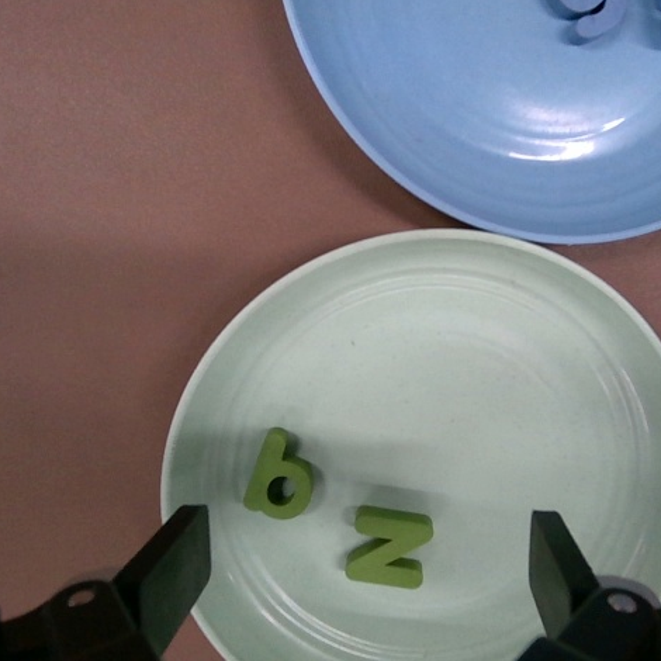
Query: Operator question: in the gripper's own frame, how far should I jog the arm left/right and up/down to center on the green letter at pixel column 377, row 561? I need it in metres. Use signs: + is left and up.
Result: (0.001, -0.034)
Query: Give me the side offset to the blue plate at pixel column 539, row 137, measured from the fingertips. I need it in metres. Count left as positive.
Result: -0.060
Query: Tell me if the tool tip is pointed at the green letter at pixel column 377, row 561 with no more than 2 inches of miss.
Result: Yep.
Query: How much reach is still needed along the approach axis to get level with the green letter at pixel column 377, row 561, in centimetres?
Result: 4.8
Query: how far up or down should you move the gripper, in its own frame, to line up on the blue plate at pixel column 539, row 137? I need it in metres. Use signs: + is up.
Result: 0.130
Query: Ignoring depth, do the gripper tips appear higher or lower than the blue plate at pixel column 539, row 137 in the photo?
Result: Lower.
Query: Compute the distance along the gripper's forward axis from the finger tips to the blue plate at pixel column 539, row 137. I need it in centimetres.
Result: 5.1
